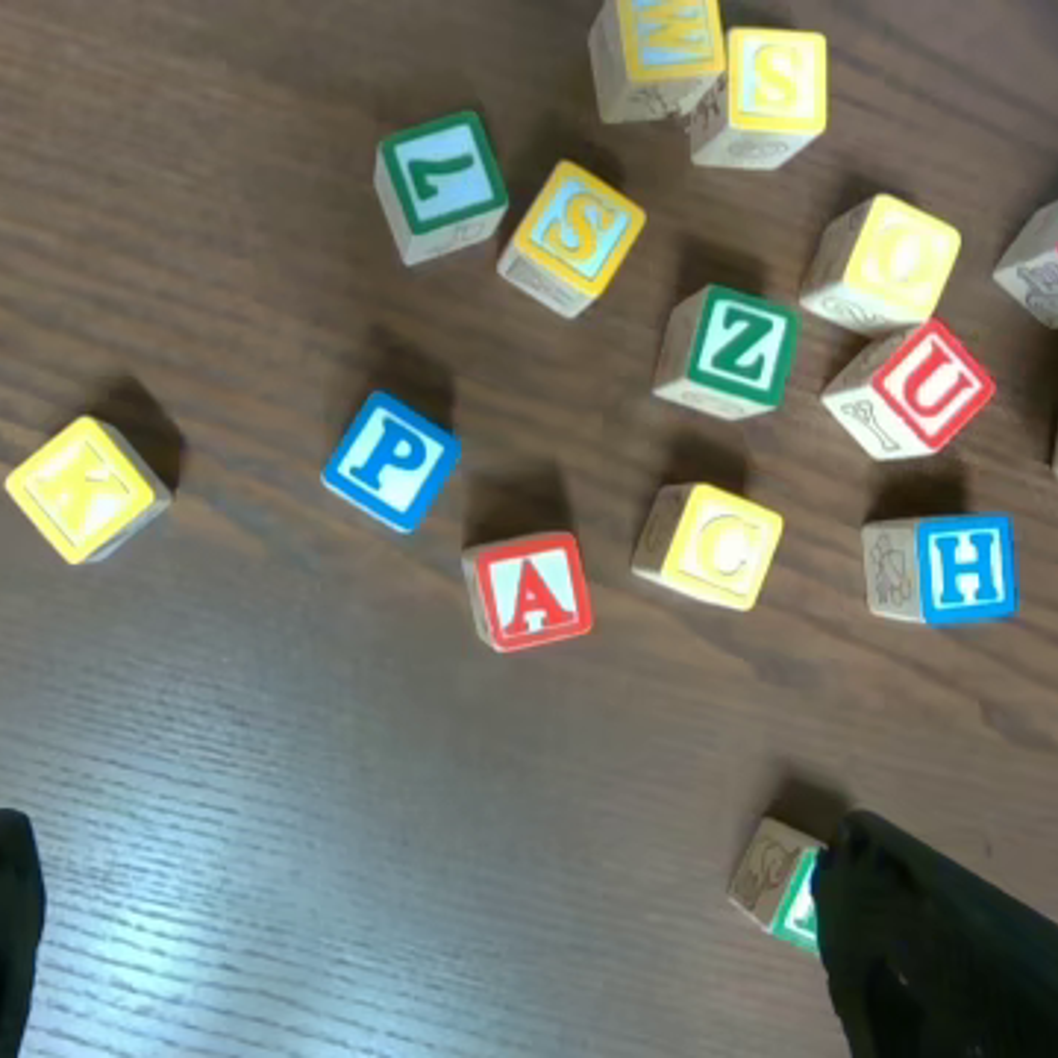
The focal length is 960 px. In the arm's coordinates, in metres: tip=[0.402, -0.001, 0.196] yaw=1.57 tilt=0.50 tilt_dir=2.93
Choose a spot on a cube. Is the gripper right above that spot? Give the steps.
Cube: at (83, 486)
Where the gripper would land: (345, 656)
Gap right in the picture ≈ -0.072 m
Gap up in the picture ≈ 0.049 m
Picture right, in the arm's axes = (cos(yaw), sin(yaw)) = (cos(1.57), sin(1.57)) = (0.001, 1.000)
Picture up, in the arm's axes = (-sin(yaw), cos(yaw)) = (-1.000, 0.001)
Move = gap right * picture right + gap up * picture up = -0.072 * (0.001, 1.000) + 0.049 * (-1.000, 0.001) = (-0.049, -0.072) m
New position = tip + move = (0.402, -0.001) + (-0.049, -0.072) = (0.353, -0.073) m
Distance to move = sqrt((-0.049)^2 + (-0.072)^2) = 0.087 m
Lined up (within 0.02 m)? 0.087 >= 0.02, so no
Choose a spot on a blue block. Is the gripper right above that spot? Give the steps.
Blue block: at (398, 454)
Where the gripper would land: (345, 656)
Gap right in the picture ≈ 0.013 m
Gap up in the picture ≈ 0.059 m
Picture right, in the arm's axes = (cos(yaw), sin(yaw)) = (cos(1.57), sin(1.57)) = (0.001, 1.000)
Picture up, in the arm's axes = (-sin(yaw), cos(yaw)) = (-1.000, 0.001)
Move = gap right * picture right + gap up * picture up = 0.013 * (0.001, 1.000) + 0.059 * (-1.000, 0.001) = (-0.059, 0.013) m
New position = tip + move = (0.402, -0.001) + (-0.059, 0.013) = (0.343, 0.012) m
Distance to move = sqrt((-0.059)^2 + 0.013^2) = 0.060 m
Lined up (within 0.02 m)? 0.060 >= 0.02, so no
